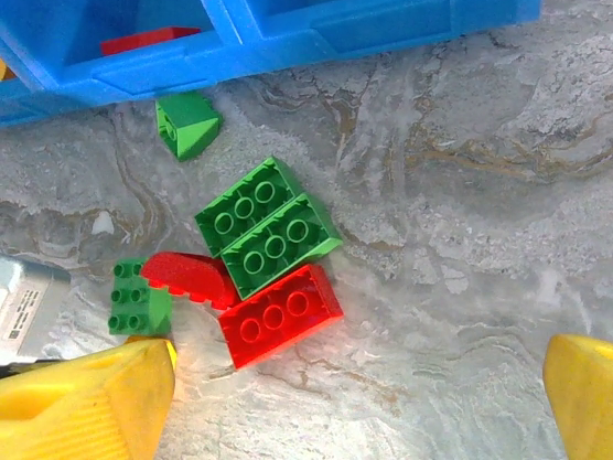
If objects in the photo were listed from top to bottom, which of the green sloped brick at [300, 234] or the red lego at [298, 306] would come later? the red lego
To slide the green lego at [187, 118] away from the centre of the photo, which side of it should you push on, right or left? right
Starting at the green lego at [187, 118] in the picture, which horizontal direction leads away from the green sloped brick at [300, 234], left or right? left
